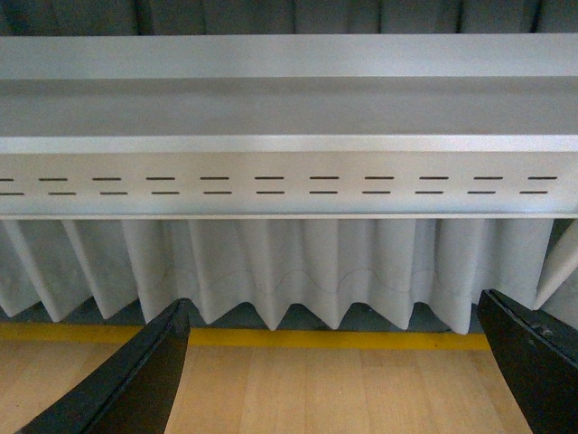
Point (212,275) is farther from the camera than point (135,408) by sixty-eight centimetres.
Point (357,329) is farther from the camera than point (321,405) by sixteen centimetres.
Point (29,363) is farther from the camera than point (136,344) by sixty-seven centimetres.
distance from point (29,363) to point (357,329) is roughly seventy-one centimetres
